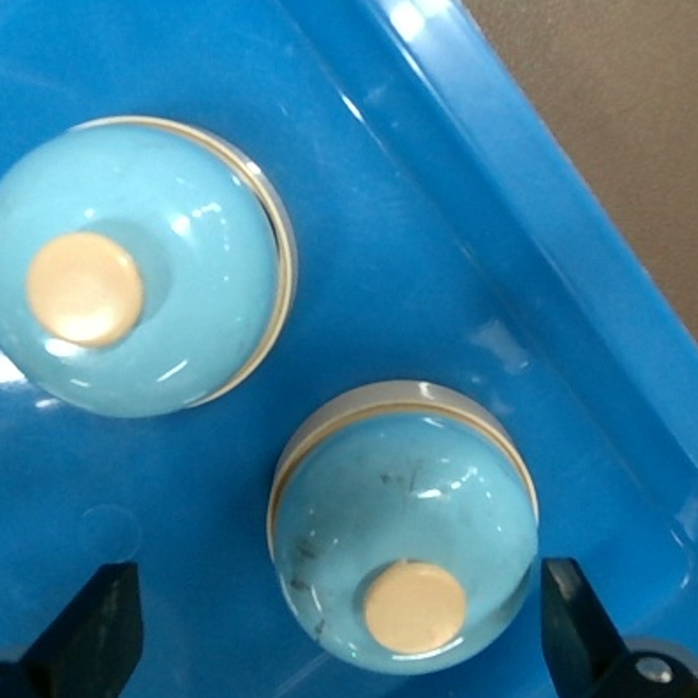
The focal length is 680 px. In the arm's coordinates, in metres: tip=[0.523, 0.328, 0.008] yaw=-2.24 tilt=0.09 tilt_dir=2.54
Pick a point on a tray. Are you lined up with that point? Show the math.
Tray: at (293, 27)
Where the gripper would land: (339, 573)
Gap right in the image ≈ -0.007 m
Gap up in the image ≈ 0.125 m
Image right, in the arm's axes = (cos(yaw), sin(yaw)) = (cos(-2.24), sin(-2.24)) = (-0.620, -0.784)
Image up, in the arm's axes = (-sin(yaw), cos(yaw)) = (0.784, -0.620)
Move = gap right · image right + gap up · image up = -0.007 · (-0.620, -0.784) + 0.125 · (0.784, -0.620) = (0.102, -0.072) m
New position = tip + move = (0.523, 0.328) + (0.102, -0.072) = (0.625, 0.256) m
Distance to move = √(0.102² + (-0.072)²) = 0.125 m
Lined up (within 0.02 m)? 0.125 ≥ 0.02, so no
